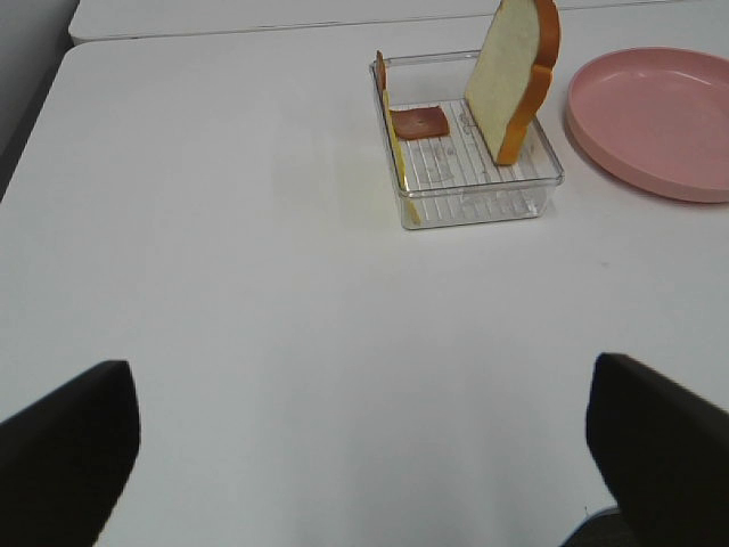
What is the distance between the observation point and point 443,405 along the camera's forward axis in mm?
372

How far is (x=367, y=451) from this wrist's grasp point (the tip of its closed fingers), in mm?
251

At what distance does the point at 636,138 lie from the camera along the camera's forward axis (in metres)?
0.540

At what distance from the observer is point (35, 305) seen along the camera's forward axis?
42.8cm

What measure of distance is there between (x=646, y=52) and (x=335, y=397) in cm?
48.5

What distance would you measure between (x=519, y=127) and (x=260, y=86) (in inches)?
11.17

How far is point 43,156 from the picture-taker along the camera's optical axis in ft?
1.766

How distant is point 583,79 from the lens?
1.884 ft

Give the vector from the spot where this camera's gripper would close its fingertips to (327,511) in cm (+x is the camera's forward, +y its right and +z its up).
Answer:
(21.0, -2.0, -12.2)

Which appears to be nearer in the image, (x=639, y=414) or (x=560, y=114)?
(x=639, y=414)

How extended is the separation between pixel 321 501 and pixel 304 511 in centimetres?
1.1

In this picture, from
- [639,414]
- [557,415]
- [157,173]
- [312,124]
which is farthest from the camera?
[312,124]

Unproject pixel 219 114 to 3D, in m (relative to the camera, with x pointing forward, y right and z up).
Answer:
(0.578, -0.147, 0.137)

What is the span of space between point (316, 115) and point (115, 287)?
259mm

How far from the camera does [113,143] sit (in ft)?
1.803

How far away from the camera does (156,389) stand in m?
0.383

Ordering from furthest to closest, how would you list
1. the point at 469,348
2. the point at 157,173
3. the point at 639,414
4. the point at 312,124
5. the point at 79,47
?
the point at 79,47, the point at 312,124, the point at 157,173, the point at 469,348, the point at 639,414

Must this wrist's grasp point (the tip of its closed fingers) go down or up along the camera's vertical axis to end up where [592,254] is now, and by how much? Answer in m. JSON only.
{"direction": "up", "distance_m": 0.027}

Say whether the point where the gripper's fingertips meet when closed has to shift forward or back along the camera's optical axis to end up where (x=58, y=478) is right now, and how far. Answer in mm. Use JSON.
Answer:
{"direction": "back", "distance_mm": 29}

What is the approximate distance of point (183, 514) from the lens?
33.1cm

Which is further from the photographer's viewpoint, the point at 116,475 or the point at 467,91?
the point at 467,91

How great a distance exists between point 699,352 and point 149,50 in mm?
624

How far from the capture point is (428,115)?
1.853 ft

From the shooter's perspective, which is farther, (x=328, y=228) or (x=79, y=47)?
(x=79, y=47)

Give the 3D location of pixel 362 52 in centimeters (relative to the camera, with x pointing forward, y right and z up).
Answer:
(64.9, 0.0, 22.5)

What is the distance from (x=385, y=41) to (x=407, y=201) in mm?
296

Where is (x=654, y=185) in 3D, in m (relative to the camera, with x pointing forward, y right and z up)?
(0.484, 0.249, 0.054)
